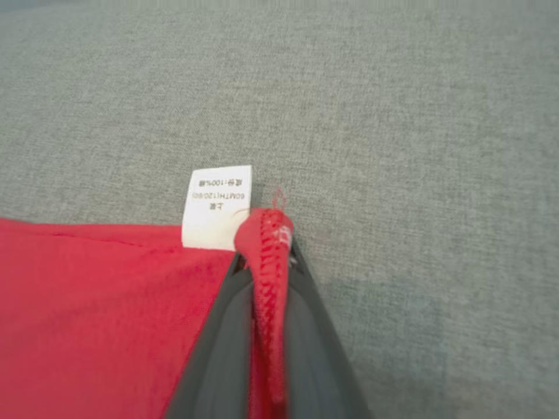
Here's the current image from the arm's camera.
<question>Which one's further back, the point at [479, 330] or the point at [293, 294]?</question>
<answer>The point at [479, 330].</answer>
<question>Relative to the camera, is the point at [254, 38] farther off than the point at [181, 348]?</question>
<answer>Yes.</answer>
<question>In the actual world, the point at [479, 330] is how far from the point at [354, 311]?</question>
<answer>3.8 centimeters.</answer>
